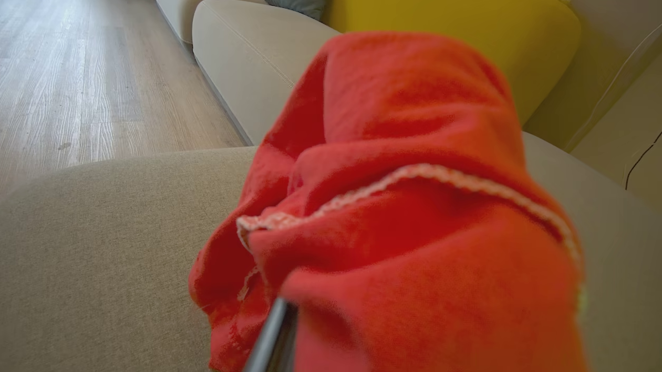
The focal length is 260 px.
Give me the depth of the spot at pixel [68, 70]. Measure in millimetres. approximately 978 mm
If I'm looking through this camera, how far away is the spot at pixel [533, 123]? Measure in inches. approximately 36.6 in
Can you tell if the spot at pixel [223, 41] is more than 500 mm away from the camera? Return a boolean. true
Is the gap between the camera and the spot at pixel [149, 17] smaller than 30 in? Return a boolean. false
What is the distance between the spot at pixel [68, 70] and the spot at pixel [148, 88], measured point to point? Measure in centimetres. approximately 33.2 cm
